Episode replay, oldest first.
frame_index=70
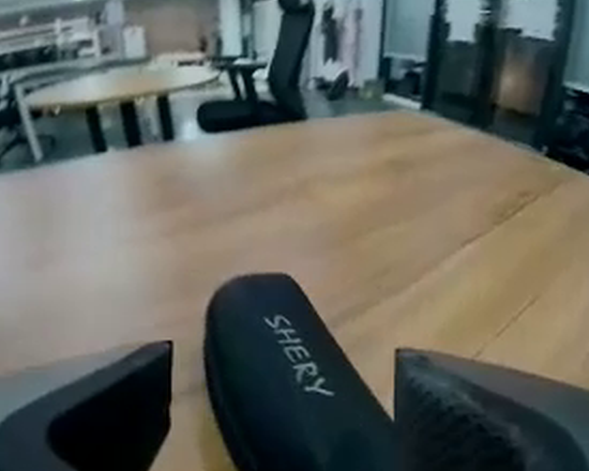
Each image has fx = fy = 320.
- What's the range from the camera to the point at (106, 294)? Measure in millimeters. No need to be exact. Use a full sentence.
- The camera is separated from the point at (106, 294) by 231 mm.
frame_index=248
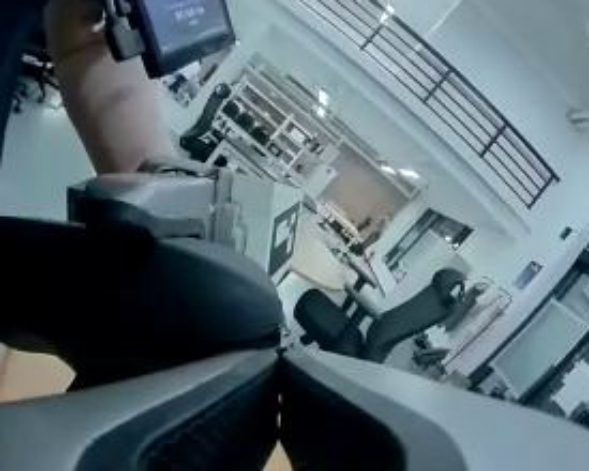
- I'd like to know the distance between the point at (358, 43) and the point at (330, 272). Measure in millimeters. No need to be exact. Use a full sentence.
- A string stretched from the point at (358, 43) to the point at (330, 272) would measure 3497 mm.
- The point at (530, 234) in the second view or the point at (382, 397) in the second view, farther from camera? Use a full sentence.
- When the point at (530, 234) in the second view and the point at (382, 397) in the second view are compared by camera distance, the farther is the point at (530, 234) in the second view.
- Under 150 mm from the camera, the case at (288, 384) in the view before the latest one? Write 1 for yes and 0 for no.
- 1
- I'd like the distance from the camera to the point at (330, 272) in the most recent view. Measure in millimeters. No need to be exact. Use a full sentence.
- The scene depth at the point at (330, 272) in the most recent view is 1815 mm.
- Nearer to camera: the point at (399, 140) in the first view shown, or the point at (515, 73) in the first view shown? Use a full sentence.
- Measured from the camera, the closer of the point at (399, 140) in the first view shown and the point at (515, 73) in the first view shown is the point at (399, 140) in the first view shown.
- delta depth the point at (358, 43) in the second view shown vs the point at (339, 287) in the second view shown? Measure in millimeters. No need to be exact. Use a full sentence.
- Depth-wise, the point at (358, 43) in the second view shown exceeds the point at (339, 287) in the second view shown by 2142 mm.
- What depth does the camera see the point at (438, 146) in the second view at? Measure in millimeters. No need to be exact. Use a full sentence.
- Along the camera's viewing axis, the point at (438, 146) in the second view is 4033 mm out.
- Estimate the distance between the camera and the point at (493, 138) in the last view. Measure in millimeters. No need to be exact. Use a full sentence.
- The point at (493, 138) in the last view is at a depth of 3910 mm.
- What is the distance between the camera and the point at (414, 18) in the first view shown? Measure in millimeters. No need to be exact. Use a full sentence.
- The camera is separated from the point at (414, 18) in the first view shown by 3124 mm.
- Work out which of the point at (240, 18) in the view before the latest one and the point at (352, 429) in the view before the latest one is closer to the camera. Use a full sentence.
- Of the point at (240, 18) in the view before the latest one and the point at (352, 429) in the view before the latest one, the lower depth value goes to the point at (352, 429) in the view before the latest one.
